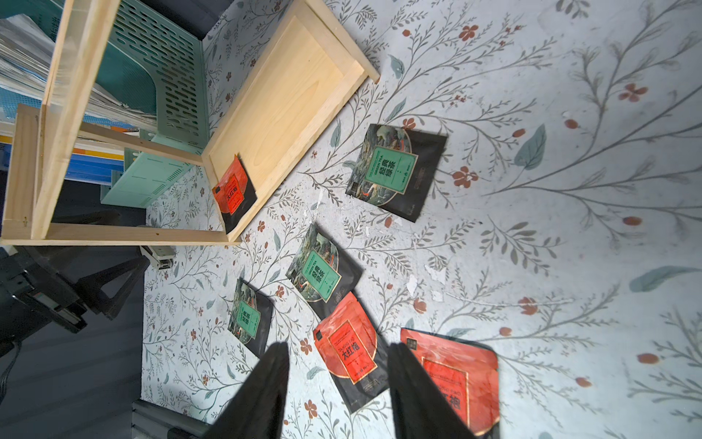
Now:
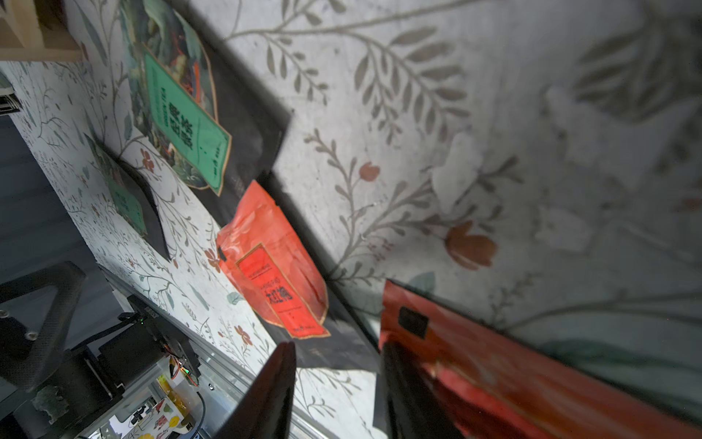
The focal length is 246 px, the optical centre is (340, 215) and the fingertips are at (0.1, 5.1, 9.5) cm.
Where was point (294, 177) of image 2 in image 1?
[363, 290]
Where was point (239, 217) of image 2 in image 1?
[337, 310]
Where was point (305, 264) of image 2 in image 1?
[367, 326]
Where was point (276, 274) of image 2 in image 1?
[353, 335]
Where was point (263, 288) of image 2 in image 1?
[342, 348]
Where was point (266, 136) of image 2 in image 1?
[355, 276]
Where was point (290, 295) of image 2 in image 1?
[358, 346]
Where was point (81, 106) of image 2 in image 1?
[242, 266]
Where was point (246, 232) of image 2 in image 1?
[340, 316]
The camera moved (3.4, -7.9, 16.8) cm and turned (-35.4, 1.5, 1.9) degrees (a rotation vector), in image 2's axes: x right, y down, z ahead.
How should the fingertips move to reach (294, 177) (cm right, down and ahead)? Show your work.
Match in image 1: (363, 290)
Lens distortion: small
Without the rotation = (363, 290) rotated by (35.4, -1.5, -1.9) degrees = (356, 132)
Disparity in x = 356 - 294 = 62 px
Pixels from centre = 356 - 340 = 16 px
Depth = (focal length × move right - pixels from centre × move ahead) / disparity = (246 × 3.4 - 16 × 16.8) / 62 = (836.4 - 268.8) / 62 = 567.6 / 62 = 9.2 cm
Right of the camera = (x - centre x) × depth / focal length = (294 - 340) × 9.2 / 246 = -1.7 cm
Down from the camera = (y - centre y) × depth / focal length = (177 - 215) × 9.2 / 246 = -1.4 cm
Offset = (right, down, depth) - fingertips = (-1.7, -1.4, 9.2) - (0.1, 5.1, 9.5) = (-1.8, -6.5, -0.3) cm
Between the fingers? no
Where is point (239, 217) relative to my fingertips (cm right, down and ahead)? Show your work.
Match in image 1: (337, 310)
Lens distortion: small
Without the rotation = (337, 310) rotated by (35.4, -1.5, -1.9) degrees = (331, 153)
Disparity in x = 331 - 239 = 92 px
Pixels from centre = 331 - 340 = -9 px
Depth = (focal length × move right - pixels from centre × move ahead) / disparity = (246 × 3.4 - (-9) × 16.8) / 92 = (836.4 - (-151.2)) / 92 = 987.6 / 92 = 10.7 cm
Right of the camera = (x - centre x) × depth / focal length = (239 - 340) × 10.7 / 246 = -4.4 cm
Down from the camera = (y - centre y) × depth / focal length = (217 - 215) × 10.7 / 246 = 0.1 cm
Offset = (right, down, depth) - fingertips = (-4.4, 0.1, 10.7) - (0.1, 5.1, 9.5) = (-4.5, -5.0, 1.2) cm
Between the fingers? no
